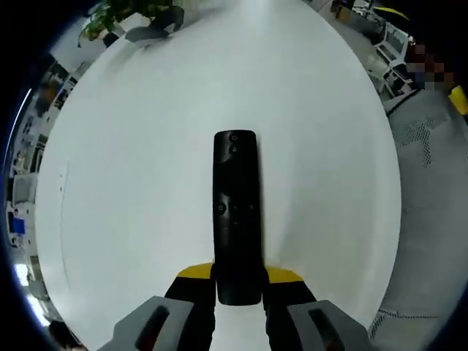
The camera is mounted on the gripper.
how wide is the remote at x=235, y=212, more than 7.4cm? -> no
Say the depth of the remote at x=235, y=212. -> The depth is 11.1cm.
